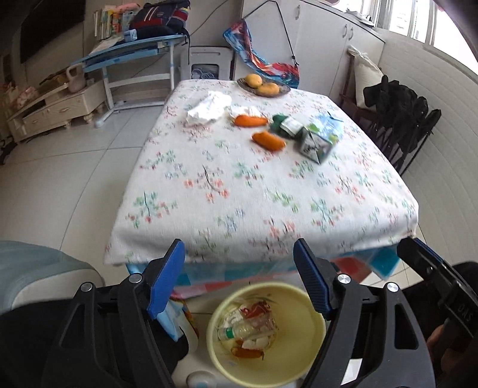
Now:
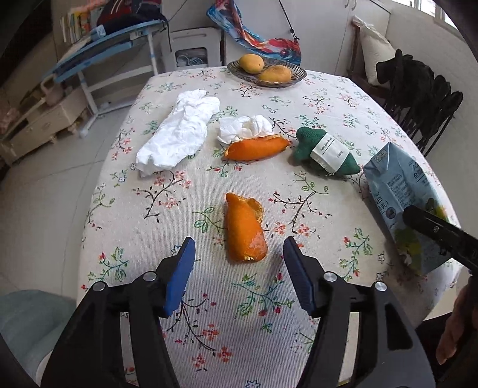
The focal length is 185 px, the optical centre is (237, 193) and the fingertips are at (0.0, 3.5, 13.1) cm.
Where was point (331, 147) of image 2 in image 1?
[291, 122]
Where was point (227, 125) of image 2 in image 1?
[235, 109]
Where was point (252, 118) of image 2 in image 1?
[249, 107]
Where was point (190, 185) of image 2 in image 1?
[213, 132]
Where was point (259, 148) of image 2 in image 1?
[251, 121]
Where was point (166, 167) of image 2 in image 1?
[202, 121]
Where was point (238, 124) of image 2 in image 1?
[241, 109]
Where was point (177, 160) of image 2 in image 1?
[209, 118]
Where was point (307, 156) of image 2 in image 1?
[278, 127]
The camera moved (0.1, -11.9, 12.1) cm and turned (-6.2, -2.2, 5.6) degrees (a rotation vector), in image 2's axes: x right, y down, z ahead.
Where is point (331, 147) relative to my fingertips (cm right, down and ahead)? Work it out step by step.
In image 1: (291, 122)
Lens distortion: too large to triangulate
Estimated depth ≈ 15.2 cm
Right of the camera ≈ 8.7 cm
Down from the camera ≈ -4.3 cm
Offset = (right, down, depth) - fingertips = (8.7, -4.3, 15.2) - (0.0, 3.5, 13.1) = (8.7, -7.8, 2.1) cm
Between the fingers? no
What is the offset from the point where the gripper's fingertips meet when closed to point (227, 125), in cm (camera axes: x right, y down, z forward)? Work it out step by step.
In image 1: (235, 109)
Lens distortion: too large to triangulate
Estimated depth ≈ 17.0 cm
Right of the camera ≈ -1.0 cm
Down from the camera ≈ -6.6 cm
Offset = (right, down, depth) - fingertips = (-1.0, -6.6, 17.0) - (0.0, 3.5, 13.1) = (-1.0, -10.1, 3.9) cm
Between the fingers? no
